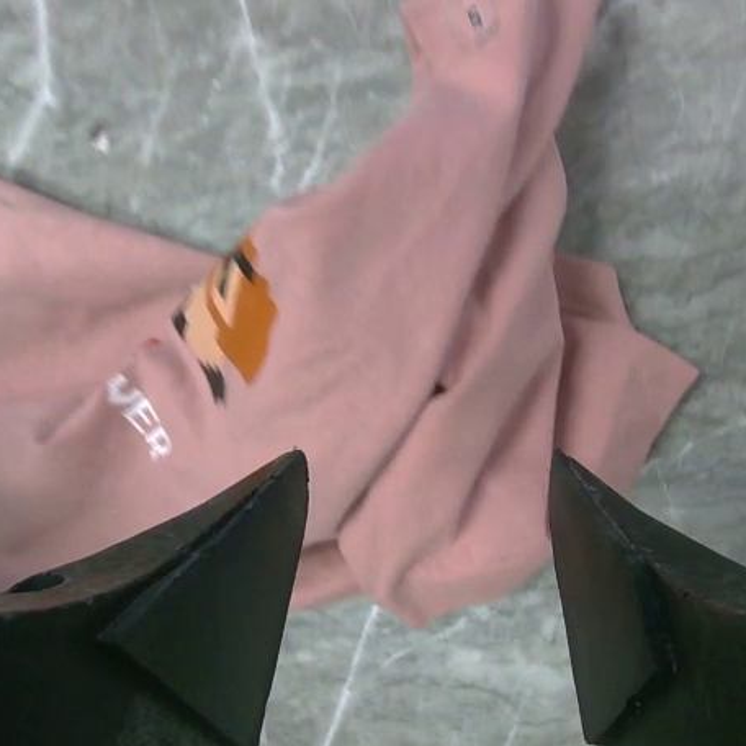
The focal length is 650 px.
With respect to the graphic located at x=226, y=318, the fingertips show up on the right side of the frame.
The small white label is out of line with the gripper, and to fix that it must be moved in the image to the right.
